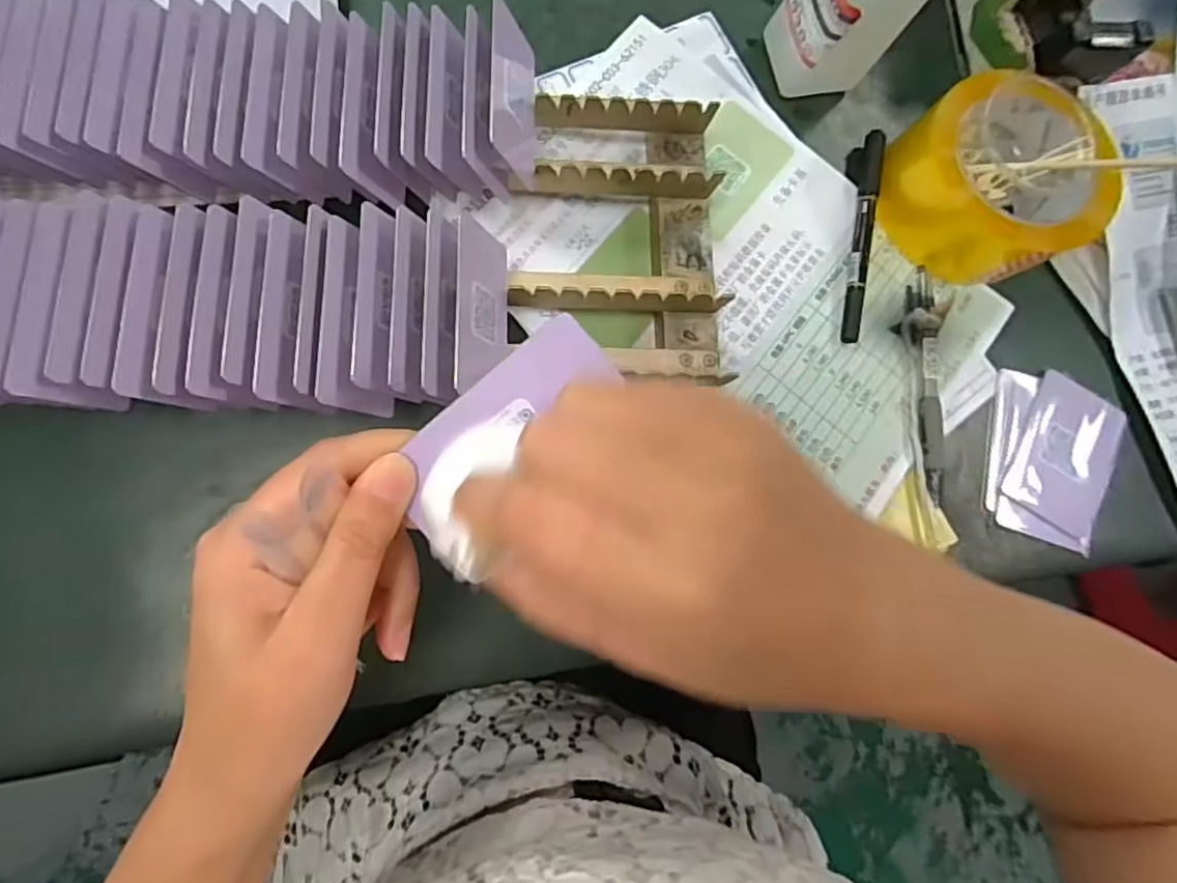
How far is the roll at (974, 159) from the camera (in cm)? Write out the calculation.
Opposite edges: (880, 177), (1123, 177)
Physical size ≈ 13.9 cm
Apparent size = 1123 - 880 = 243 px
Focal length ≈ 660 px
Depth = focal length · physical size / apparent size = 660 · 13.9 / 243 = 37.8 cm
